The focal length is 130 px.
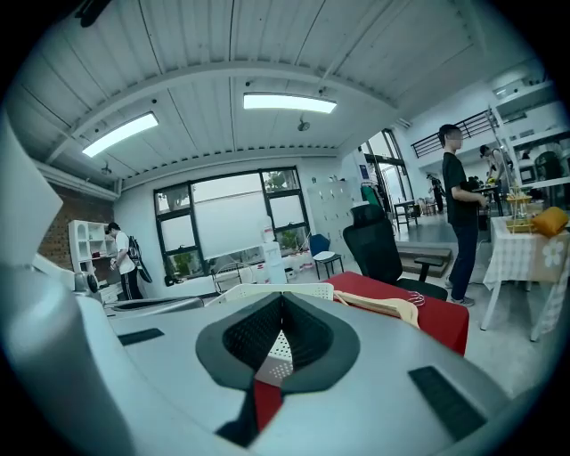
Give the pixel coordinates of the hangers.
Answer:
[384, 305]

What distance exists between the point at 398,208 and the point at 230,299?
4829mm

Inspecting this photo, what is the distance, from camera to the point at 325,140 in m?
2.831

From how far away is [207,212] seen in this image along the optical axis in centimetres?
280.3

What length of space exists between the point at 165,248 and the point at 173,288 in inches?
36.33

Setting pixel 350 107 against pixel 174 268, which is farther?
pixel 174 268

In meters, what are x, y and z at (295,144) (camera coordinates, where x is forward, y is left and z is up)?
(2.878, -0.302, 1.906)

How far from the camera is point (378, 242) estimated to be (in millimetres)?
975

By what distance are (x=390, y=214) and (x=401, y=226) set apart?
0.557 m

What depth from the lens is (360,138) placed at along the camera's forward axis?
253.5cm

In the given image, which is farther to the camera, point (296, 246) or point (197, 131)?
point (296, 246)

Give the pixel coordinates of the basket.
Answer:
(267,290)

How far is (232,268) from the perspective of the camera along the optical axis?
2627 mm

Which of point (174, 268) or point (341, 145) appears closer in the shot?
point (174, 268)

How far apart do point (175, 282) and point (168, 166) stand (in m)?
2.527

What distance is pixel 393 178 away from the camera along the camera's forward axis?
394.2cm

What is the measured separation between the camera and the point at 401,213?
3.251 meters

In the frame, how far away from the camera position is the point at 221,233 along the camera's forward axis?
2.856 m

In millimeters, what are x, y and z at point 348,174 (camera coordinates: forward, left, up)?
(3469, -1885, 1472)
